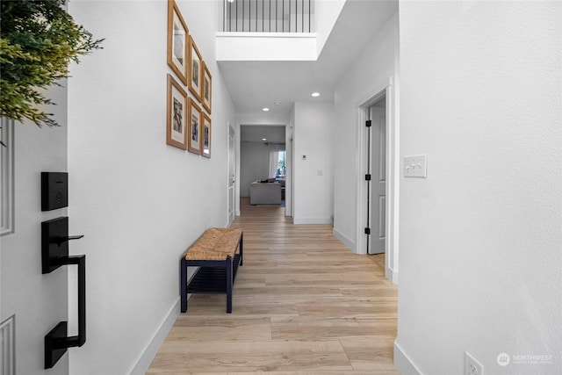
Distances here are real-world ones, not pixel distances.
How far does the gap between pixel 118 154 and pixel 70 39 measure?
2.60ft

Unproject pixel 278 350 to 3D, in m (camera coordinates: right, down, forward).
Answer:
(-0.01, 0.97, 1.70)

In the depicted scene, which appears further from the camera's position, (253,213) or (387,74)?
(253,213)

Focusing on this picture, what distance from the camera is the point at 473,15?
102 centimetres

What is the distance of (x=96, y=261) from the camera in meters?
1.08

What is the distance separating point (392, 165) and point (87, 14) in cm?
265

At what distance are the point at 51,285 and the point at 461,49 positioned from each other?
154cm

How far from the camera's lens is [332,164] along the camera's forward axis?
19.9ft

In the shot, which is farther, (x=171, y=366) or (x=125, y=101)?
(x=171, y=366)

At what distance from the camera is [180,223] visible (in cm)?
214

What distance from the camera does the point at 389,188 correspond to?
293 cm

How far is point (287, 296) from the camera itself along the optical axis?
245 centimetres

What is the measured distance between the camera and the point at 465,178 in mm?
1061

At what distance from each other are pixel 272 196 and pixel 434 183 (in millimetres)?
8613

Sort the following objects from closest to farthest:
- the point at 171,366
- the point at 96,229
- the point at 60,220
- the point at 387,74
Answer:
the point at 60,220 < the point at 96,229 < the point at 171,366 < the point at 387,74

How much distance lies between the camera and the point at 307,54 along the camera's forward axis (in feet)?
12.6

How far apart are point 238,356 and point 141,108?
4.80 ft

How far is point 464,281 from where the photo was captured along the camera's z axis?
107cm

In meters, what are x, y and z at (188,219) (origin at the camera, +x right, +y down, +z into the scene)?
(-0.77, 0.27, 2.38)

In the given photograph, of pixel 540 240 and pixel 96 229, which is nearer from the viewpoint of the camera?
pixel 540 240

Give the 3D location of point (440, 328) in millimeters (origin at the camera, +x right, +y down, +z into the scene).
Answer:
(670, 594, 1206)

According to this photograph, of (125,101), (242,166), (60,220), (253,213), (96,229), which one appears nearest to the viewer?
(60,220)

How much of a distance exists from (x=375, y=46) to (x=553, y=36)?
8.81 feet
